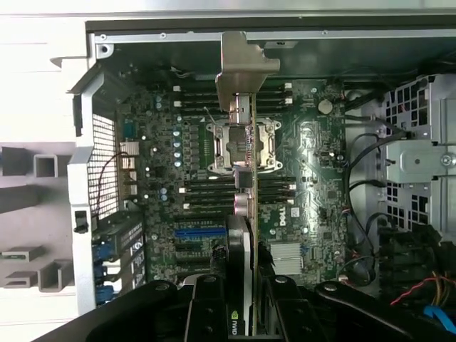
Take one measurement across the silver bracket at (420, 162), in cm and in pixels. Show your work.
True span ≈ 4.8 cm
Endpoints: (420, 139), (421, 181)
Span in the image = √((421 − 420)² + (181 − 139)²) = 42 px
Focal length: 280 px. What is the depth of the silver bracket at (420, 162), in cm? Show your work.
Distance from the camera = focal length × true span / span in the image = 280 × 4.8 / 42 = 32.0 cm
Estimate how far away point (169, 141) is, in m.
0.384
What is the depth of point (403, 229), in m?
0.370
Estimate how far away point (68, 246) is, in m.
0.399
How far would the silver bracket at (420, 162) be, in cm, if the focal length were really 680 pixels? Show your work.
Distance from the camera = focal length × true span / span in the image = 680 × 4.8 / 42 = 77.7 cm
